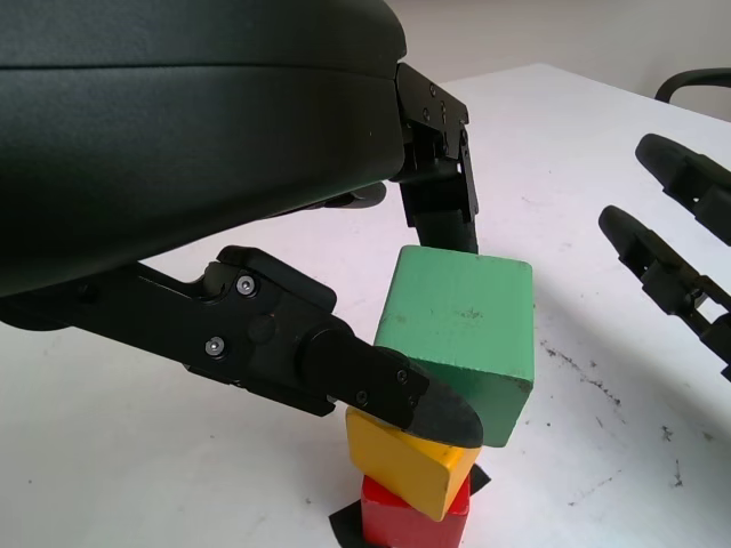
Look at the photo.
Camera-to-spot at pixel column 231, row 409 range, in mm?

Depth: 254 mm.

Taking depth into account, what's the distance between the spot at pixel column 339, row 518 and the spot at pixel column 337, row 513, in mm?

About 3 mm apart.

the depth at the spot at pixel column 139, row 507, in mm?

It's 219 mm away.

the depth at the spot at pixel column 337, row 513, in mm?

That's 216 mm.

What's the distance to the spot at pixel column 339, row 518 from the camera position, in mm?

Its depth is about 214 mm.

